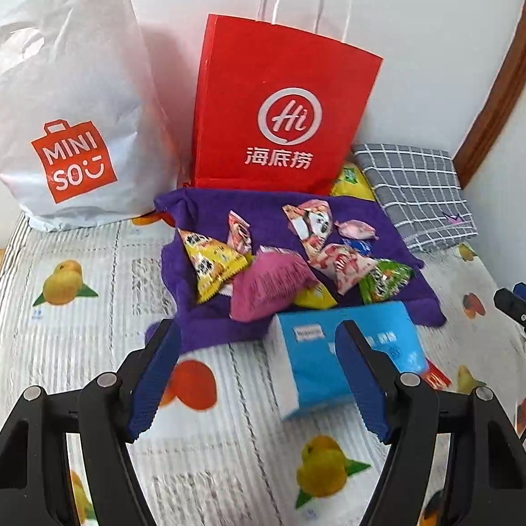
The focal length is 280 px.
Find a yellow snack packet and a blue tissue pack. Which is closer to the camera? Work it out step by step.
Yellow snack packet: at (213, 259), depth ≈ 28.5 cm
Blue tissue pack: at (306, 374), depth ≈ 20.9 cm
Compare the depths: 20.9 < 28.5
Closer: blue tissue pack
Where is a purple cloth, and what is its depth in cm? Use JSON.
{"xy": [201, 211], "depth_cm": 38.1}
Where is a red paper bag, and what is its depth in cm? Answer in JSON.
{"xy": [281, 99], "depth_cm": 30.2}
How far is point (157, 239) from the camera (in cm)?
34.6
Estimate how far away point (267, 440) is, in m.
0.213
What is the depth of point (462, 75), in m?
0.398
